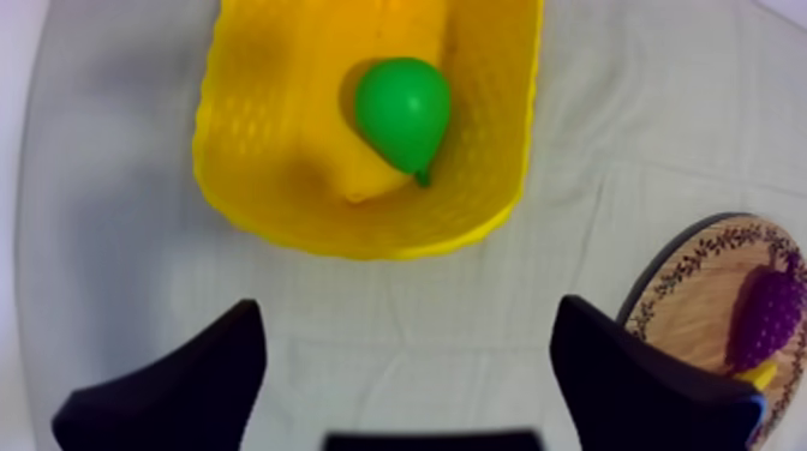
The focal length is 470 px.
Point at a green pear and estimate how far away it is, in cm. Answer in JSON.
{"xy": [404, 112], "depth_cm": 29.7}
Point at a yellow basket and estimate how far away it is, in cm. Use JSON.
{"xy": [252, 180], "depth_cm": 29.4}
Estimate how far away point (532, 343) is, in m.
0.386
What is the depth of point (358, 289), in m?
0.371
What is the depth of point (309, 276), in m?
0.367
